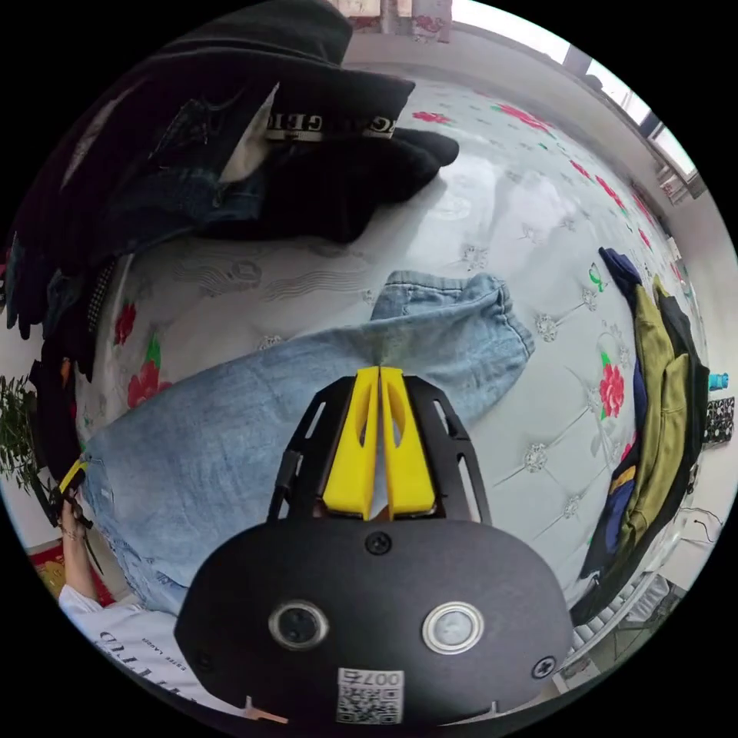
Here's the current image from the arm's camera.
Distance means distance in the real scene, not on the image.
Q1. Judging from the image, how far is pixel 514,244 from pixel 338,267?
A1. 22.2 centimetres.

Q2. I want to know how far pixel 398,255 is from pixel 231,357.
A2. 21.1 centimetres.

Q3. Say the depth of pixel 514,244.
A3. 20.6 centimetres.

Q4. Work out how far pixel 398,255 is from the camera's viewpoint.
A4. 20.8 centimetres.

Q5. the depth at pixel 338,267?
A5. 20.9 centimetres.

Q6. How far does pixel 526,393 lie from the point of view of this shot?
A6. 19.1 centimetres.

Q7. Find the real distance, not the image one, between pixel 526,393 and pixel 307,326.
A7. 23.6 centimetres.

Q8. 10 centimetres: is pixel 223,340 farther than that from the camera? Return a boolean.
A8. True

